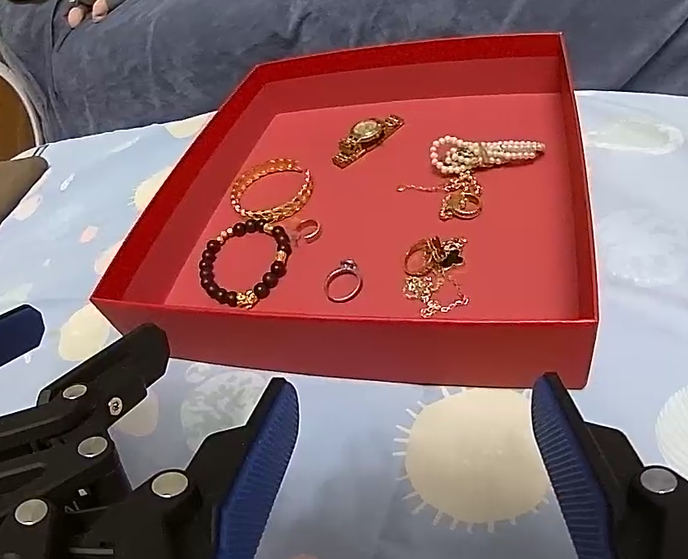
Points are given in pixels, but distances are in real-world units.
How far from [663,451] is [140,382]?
0.190 metres

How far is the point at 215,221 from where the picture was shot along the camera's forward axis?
33.6cm

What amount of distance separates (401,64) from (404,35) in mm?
439

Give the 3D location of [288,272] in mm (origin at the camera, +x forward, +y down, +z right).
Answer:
(286, -4, -31)

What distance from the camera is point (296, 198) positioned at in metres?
0.316

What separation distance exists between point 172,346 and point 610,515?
23.0 centimetres

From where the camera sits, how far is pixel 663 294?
20.5 centimetres

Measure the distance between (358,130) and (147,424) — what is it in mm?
230

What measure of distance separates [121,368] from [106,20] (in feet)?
3.663

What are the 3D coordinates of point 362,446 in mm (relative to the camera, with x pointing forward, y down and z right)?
(207, 71, 7)

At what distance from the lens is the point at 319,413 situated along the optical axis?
0.223 meters

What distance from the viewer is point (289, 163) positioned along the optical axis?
1.139 ft

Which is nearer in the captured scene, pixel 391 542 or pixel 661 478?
pixel 661 478

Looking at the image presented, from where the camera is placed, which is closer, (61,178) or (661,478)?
(661,478)

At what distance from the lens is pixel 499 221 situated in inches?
10.43

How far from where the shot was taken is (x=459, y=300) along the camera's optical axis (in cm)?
24.0

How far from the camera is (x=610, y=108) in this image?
30.2 cm

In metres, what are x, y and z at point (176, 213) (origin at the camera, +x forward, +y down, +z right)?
(0.307, -0.040, -0.107)

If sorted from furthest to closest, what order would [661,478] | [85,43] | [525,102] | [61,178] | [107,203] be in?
[85,43] → [61,178] → [107,203] → [525,102] → [661,478]

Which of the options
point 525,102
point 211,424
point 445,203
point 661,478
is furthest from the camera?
point 525,102

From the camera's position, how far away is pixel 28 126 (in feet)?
3.459

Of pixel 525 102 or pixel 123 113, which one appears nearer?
pixel 525 102

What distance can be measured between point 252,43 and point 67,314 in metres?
0.670
